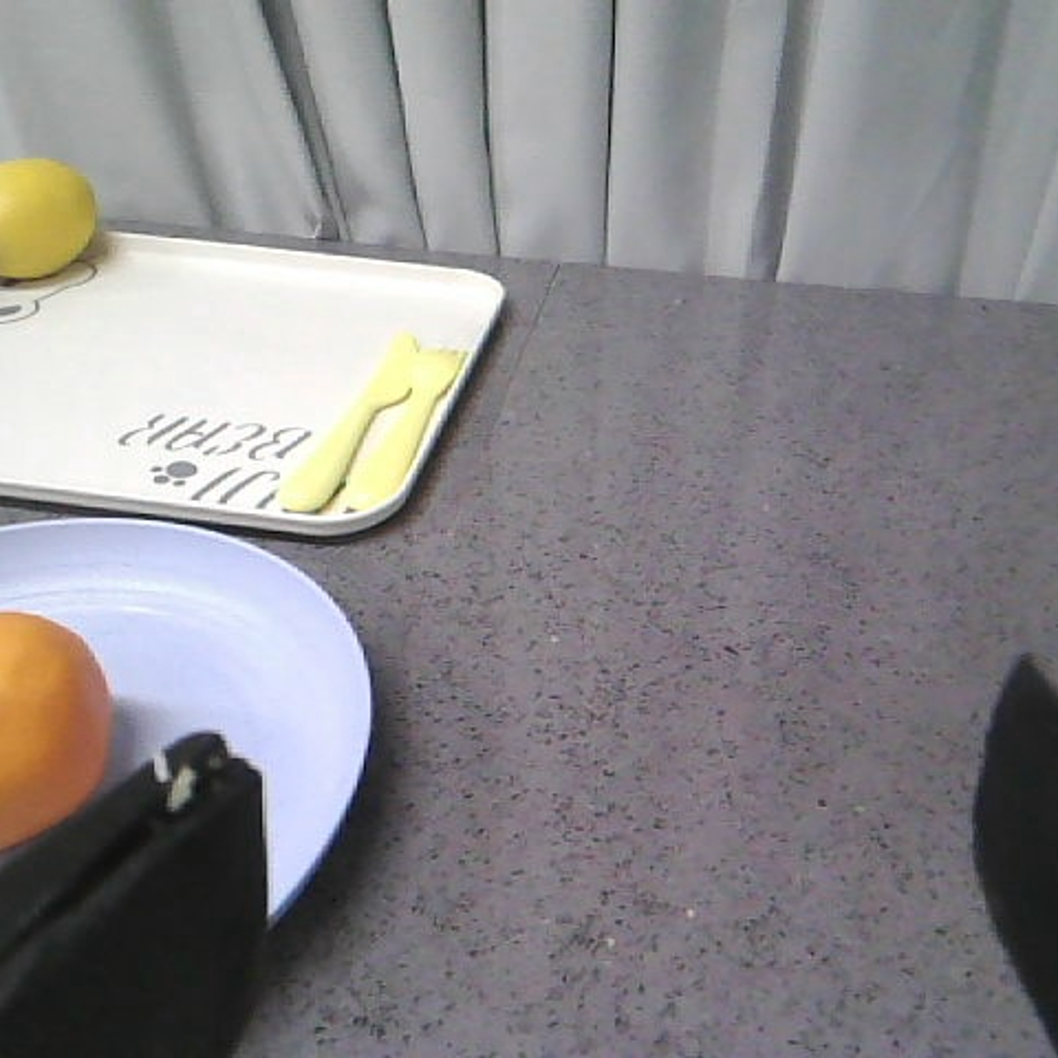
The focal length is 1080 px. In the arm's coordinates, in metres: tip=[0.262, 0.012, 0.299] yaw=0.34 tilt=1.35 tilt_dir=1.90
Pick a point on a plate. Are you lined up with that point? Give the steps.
Plate: pixel (212, 638)
Going straight down, the gripper lands: below the image
Error right in the image ≈ -0.138 m
Error up in the image ≈ 0.222 m
Image right, in the arm's axes = (cos(yaw), sin(yaw)) = (cos(0.34), sin(0.34)) = (0.943, 0.333)
Image up, in the arm's axes = (-sin(yaw), cos(yaw)) = (-0.333, 0.943)
Move = error right · image right + error up · image up = -0.138 · (0.943, 0.333) + 0.222 · (-0.333, 0.943) = (-0.204, 0.163) m
Target = tip + move = (0.262, 0.012) + (-0.204, 0.163) = (0.058, 0.175) m
Distance to move = √((-0.204)² + 0.163²) = 0.261 m
Lined up (within 0.02 m)? 0.261 ≥ 0.02, so no
